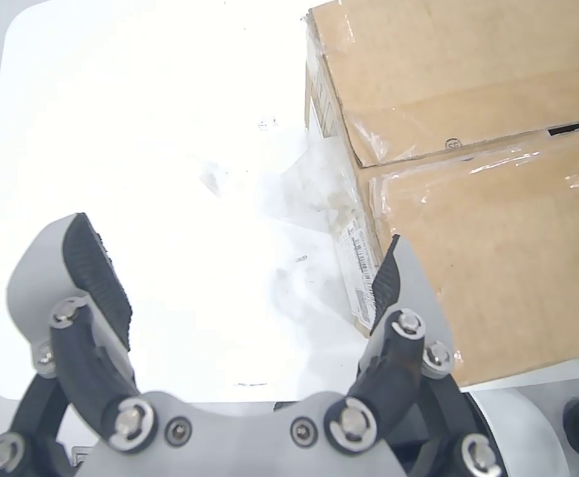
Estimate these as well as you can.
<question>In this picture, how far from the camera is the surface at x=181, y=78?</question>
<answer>approx. 14.2 in</answer>
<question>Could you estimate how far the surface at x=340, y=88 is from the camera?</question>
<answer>approx. 7.2 in</answer>
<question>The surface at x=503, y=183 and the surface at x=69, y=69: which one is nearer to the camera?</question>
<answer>the surface at x=503, y=183</answer>
